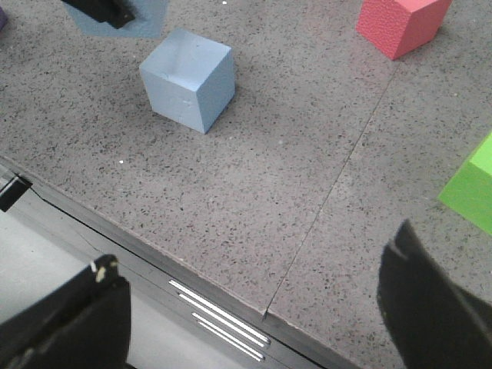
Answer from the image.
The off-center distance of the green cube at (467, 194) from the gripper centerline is seventeen centimetres right.
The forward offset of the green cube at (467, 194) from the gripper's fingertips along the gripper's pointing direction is seventeen centimetres.
